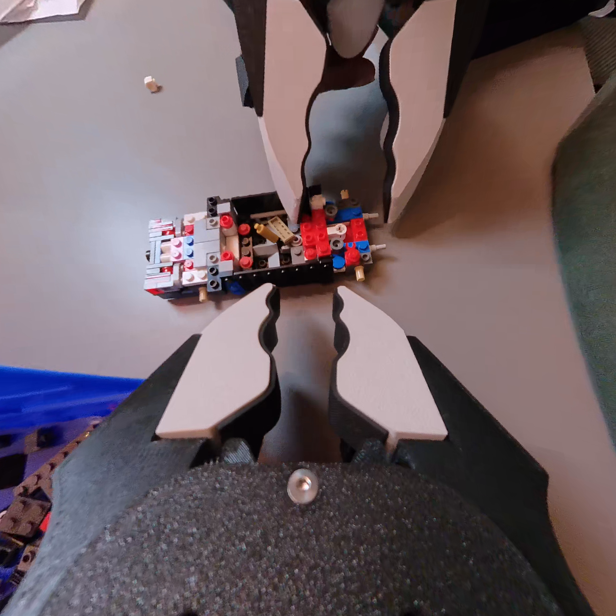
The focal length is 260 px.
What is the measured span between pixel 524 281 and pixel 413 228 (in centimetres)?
7.4

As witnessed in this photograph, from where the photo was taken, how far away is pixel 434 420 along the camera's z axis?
66 mm

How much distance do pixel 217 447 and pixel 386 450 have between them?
4.1cm

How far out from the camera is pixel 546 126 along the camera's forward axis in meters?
0.190

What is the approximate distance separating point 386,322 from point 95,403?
0.440 feet

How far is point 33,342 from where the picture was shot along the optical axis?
16.8cm

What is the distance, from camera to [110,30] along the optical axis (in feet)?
0.843

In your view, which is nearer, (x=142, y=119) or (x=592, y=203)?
(x=592, y=203)

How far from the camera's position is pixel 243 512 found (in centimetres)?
4.5

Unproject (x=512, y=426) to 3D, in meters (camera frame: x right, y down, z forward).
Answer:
(0.109, 0.063, 0.137)

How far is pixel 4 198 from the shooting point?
0.204m

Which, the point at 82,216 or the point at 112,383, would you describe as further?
the point at 82,216

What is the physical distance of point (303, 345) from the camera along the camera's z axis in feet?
0.516

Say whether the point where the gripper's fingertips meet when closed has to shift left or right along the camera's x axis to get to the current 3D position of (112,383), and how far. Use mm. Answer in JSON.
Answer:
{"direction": "left", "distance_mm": 72}

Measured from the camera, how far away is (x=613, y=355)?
13.2cm

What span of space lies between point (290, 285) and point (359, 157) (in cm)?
11.4

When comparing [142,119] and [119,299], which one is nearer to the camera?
[119,299]

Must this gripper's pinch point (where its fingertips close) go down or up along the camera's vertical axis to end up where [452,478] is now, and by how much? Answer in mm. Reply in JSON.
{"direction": "down", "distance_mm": 45}

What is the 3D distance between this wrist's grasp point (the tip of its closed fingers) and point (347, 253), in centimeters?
3.5

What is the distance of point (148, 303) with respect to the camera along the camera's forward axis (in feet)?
0.564

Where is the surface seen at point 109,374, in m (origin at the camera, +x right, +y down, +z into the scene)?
(-0.122, 0.041, 0.160)

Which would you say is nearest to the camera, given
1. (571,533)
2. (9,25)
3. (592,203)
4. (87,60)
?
(571,533)

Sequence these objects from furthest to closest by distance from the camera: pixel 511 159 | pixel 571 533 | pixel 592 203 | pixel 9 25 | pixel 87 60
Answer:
1. pixel 9 25
2. pixel 87 60
3. pixel 511 159
4. pixel 592 203
5. pixel 571 533

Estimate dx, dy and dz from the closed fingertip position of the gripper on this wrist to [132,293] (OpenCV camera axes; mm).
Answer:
(-117, 0, 31)

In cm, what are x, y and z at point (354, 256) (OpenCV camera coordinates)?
(2.7, -3.0, 15.0)

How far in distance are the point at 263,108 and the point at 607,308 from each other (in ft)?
0.664

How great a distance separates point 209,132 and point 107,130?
0.295ft
